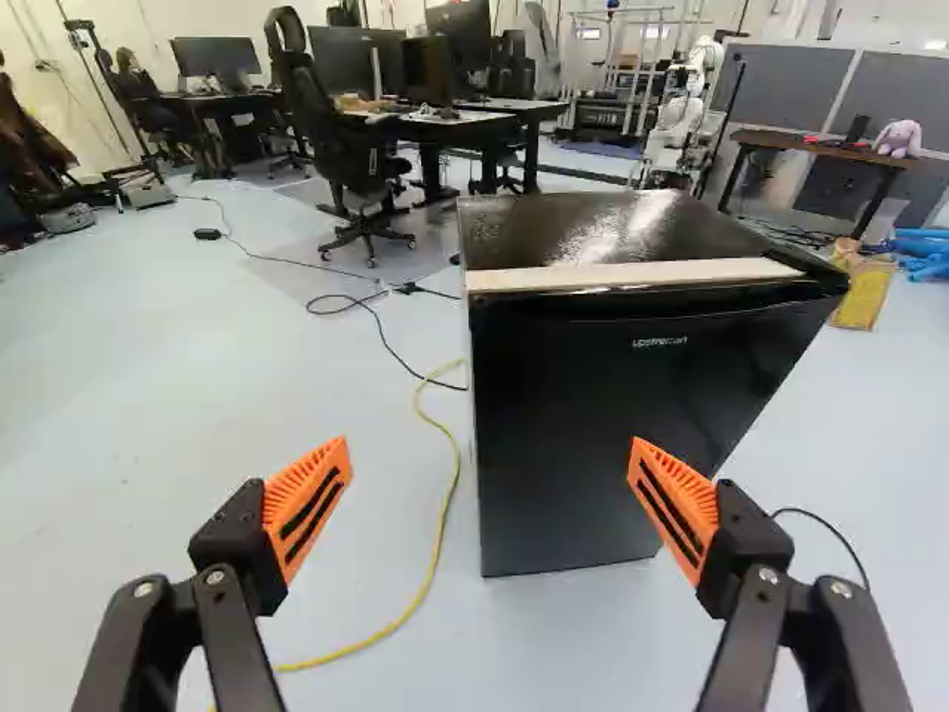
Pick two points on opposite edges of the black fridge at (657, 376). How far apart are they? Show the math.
Physical size ≈ 45.8 cm
Edge pixels: (473, 388), (792, 368)
Size in pixels = sqrt((792 - 473)^2 + (388 - 368)^2) = 320 px
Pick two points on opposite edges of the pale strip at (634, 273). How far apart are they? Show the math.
Physical size ≈ 42.1 cm
Edge pixels: (466, 283), (785, 266)
Size in pixels = sqrt((785 - 466)^2 + (283 - 266)^2) = 319 px
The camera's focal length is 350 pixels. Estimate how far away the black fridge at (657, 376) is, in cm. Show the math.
Depth = focal length * physical size / size in pixels = 350 * 45.8 / 320 = 50.1 cm
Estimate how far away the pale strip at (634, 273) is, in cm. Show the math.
Depth = focal length * physical size / size in pixels = 350 * 42.1 / 319 = 46.2 cm
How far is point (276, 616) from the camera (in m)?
0.821
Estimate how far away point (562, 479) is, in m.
0.631
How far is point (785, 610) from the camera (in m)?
0.095
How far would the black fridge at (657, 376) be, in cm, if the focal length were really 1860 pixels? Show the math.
Depth = focal length * physical size / size in pixels = 1860 * 45.8 / 320 = 266.2 cm
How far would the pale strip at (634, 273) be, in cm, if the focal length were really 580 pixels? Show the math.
Depth = focal length * physical size / size in pixels = 580 * 42.1 / 319 = 76.5 cm
